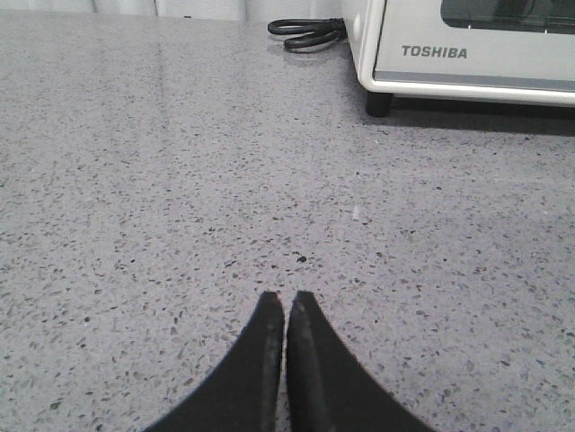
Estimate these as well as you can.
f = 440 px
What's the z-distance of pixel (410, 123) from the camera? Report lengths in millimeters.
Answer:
Roughly 312 mm.
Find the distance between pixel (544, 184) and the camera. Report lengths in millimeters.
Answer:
Pixel (544, 184) sits about 251 mm away.
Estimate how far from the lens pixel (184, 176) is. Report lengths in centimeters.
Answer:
Roughly 24.8 cm from the viewpoint.
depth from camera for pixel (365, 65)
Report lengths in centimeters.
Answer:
Looks like 28.6 cm.
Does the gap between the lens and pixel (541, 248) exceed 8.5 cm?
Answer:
Yes
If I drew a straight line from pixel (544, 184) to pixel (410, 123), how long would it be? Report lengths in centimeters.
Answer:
Best guess: 9.6 cm.
